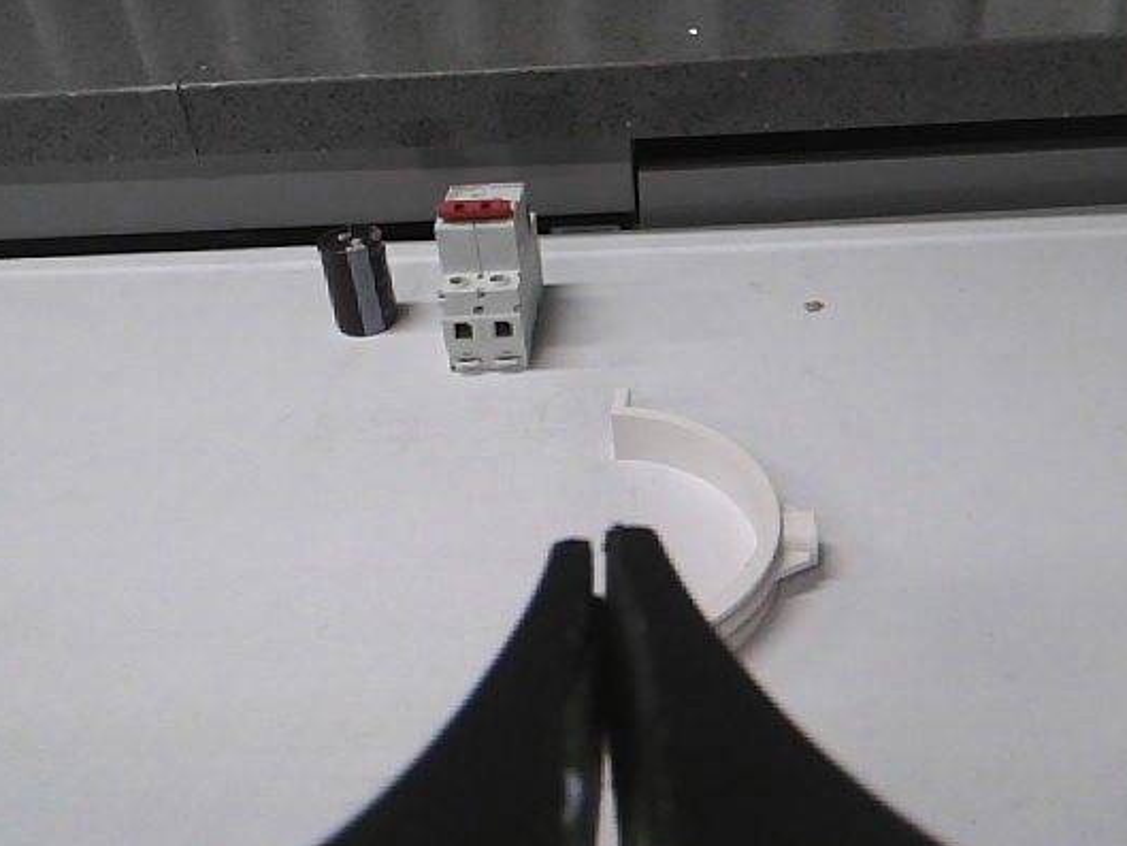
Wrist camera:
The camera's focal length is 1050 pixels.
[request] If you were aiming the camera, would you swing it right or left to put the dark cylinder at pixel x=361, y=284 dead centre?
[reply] left
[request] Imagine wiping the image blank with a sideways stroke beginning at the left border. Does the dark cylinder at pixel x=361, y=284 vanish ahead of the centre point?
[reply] yes
